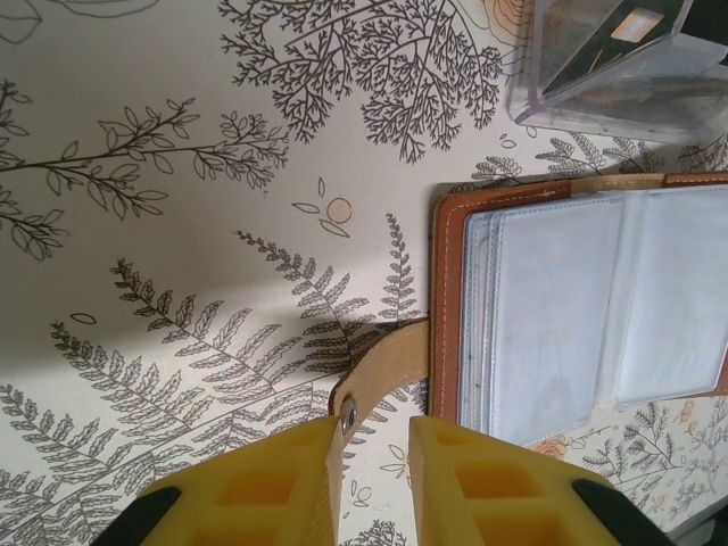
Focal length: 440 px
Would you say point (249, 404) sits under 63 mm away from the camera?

no

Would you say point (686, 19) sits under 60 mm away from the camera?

no

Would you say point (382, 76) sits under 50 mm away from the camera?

no

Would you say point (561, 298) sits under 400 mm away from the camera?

yes

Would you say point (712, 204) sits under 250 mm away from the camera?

yes

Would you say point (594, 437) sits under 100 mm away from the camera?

no

